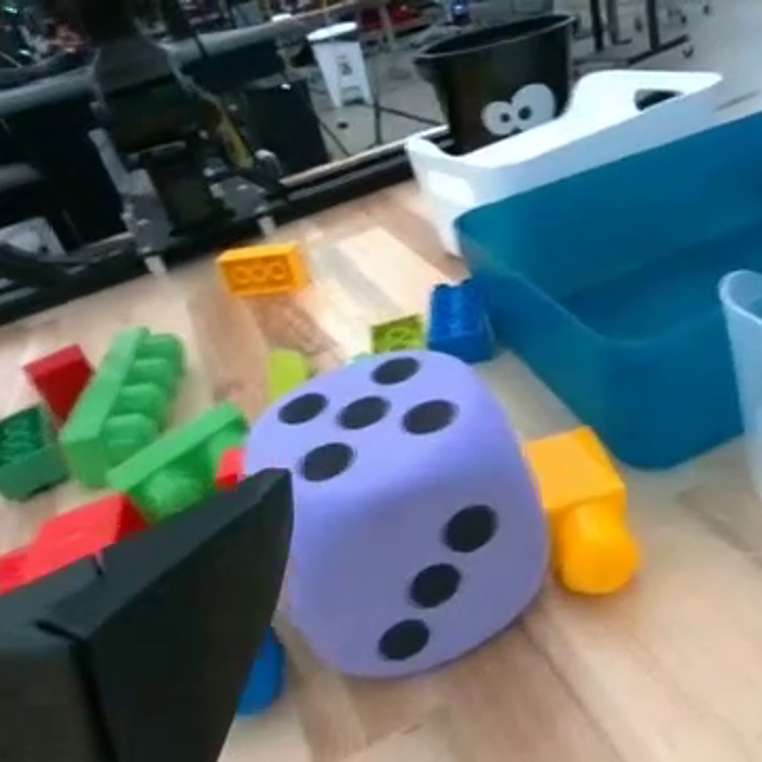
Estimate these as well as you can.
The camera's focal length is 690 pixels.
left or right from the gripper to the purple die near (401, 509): left
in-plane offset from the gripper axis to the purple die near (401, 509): left: 3.1 centimeters, down: 4.4 centimeters
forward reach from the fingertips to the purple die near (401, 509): 7.1 centimeters
